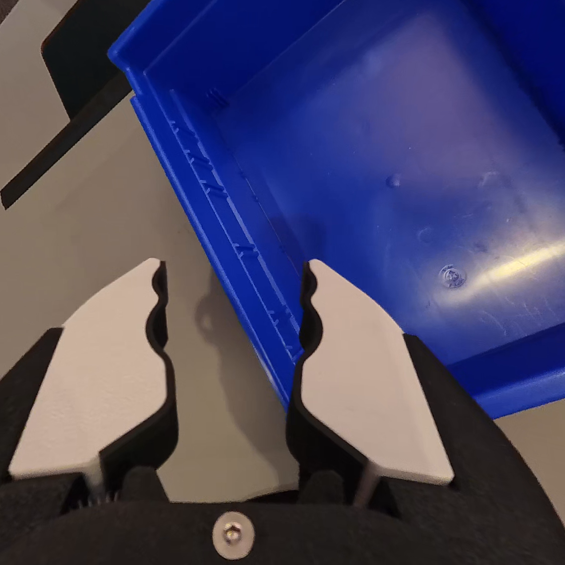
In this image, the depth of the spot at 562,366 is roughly 20.4cm.
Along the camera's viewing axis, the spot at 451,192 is 25.5cm out.
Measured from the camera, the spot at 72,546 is 4.4cm away.
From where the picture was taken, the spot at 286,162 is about 28.4cm away.
